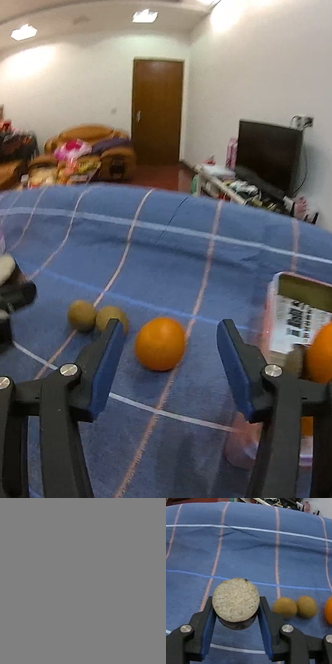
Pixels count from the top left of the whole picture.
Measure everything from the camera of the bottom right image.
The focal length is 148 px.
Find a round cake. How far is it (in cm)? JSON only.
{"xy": [236, 600], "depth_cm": 10.0}
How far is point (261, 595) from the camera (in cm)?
18.2
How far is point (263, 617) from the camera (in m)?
0.09
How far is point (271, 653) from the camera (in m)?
0.07
